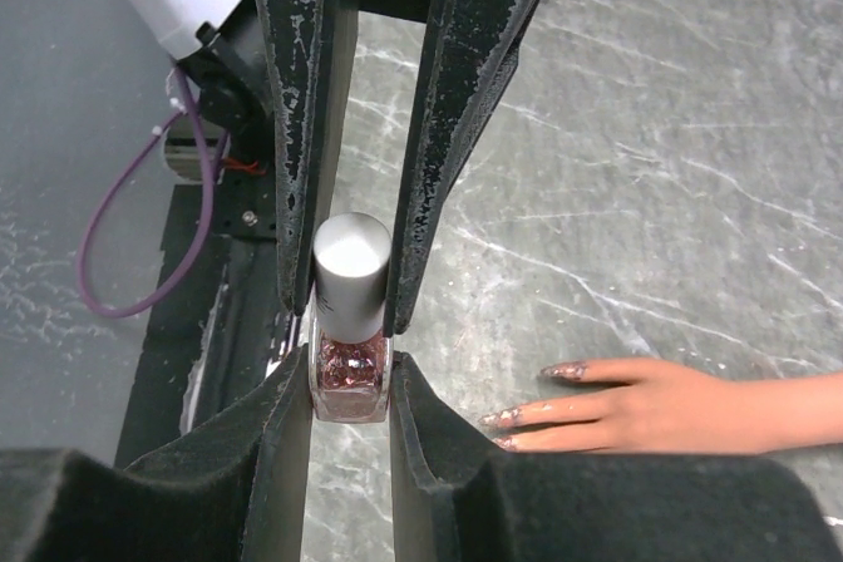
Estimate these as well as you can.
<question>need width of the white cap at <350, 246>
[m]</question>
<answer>0.014 meters</answer>
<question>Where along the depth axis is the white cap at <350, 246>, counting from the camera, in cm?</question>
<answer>10.7 centimeters</answer>
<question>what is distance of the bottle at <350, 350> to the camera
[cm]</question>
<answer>12.7 centimeters</answer>
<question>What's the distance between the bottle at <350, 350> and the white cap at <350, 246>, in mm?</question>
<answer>30 millimeters</answer>
